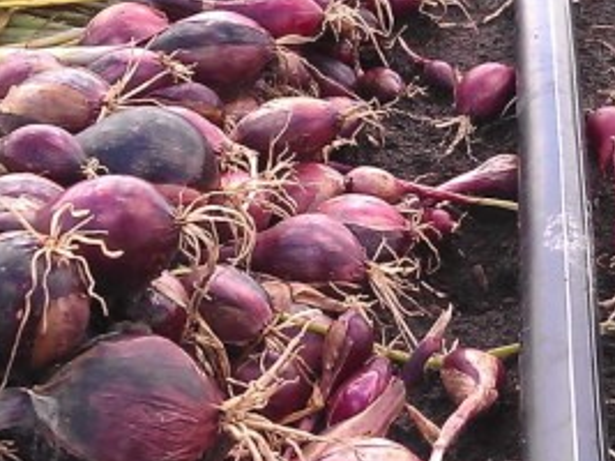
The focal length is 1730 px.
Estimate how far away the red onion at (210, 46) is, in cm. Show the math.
Endpoints: (171, 23), (260, 78)
True size ≈ 6.2 cm
Size in pixels = sqrt((260 - 171)^2 + (78 - 23)^2) = 105 px
Depth = focal length * true size / size in pixels = 1730 * 6.2 / 105 = 102.2 cm
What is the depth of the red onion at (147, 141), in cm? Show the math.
Endpoints: (77, 134), (218, 162)
True size ≈ 7.4 cm
Size in pixels = sqrt((218 - 77)^2 + (162 - 134)^2) = 144 px
Depth = focal length * true size / size in pixels = 1730 * 7.4 / 144 = 88.9 cm
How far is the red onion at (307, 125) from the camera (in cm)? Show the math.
Endpoints: (233, 126), (356, 130)
True size ≈ 7.4 cm
Size in pixels = sqrt((356 - 233)^2 + (130 - 126)^2) = 123 px
Depth = focal length * true size / size in pixels = 1730 * 7.4 / 123 = 104.1 cm
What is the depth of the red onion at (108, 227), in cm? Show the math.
Endpoints: (73, 185), (164, 269)
True size ≈ 5.7 cm
Size in pixels = sqrt((164 - 73)^2 + (269 - 185)^2) = 124 px
Depth = focal length * true size / size in pixels = 1730 * 5.7 / 124 = 79.5 cm
